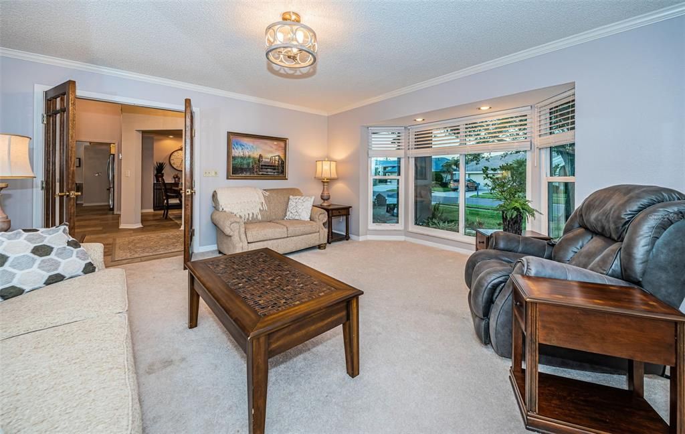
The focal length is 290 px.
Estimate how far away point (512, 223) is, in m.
3.090
